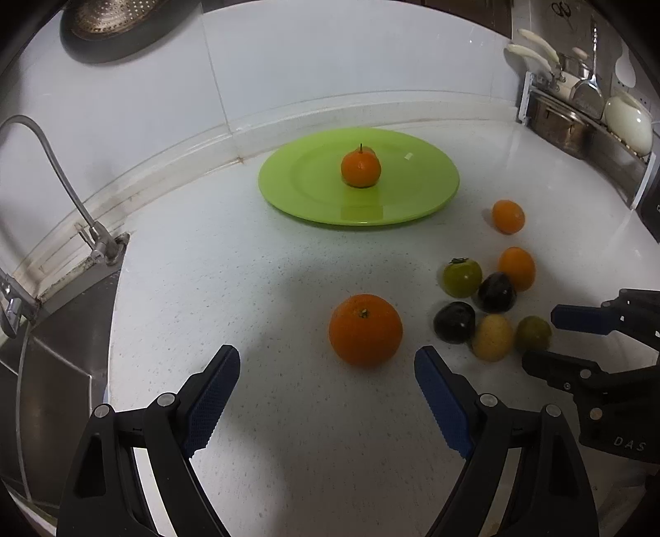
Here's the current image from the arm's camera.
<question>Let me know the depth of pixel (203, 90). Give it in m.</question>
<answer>It's 0.243 m away.</answer>
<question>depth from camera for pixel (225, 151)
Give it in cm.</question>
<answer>It's 31.7 cm away.</answer>
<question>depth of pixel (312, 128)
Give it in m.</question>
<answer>Looks like 0.343 m.</answer>
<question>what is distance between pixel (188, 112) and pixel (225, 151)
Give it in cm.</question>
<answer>Roughly 8.7 cm.</answer>
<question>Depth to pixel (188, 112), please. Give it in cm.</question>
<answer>Approximately 25.7 cm.</answer>
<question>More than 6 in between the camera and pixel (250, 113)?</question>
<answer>yes</answer>
